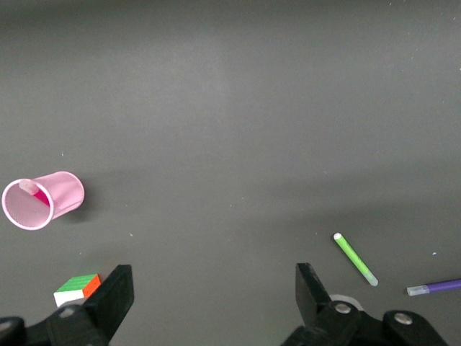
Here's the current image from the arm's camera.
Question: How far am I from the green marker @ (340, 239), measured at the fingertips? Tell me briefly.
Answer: 0.423 meters.

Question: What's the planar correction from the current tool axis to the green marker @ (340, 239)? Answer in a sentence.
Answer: You'd move 0.213 meters to the right and 0.089 meters down.

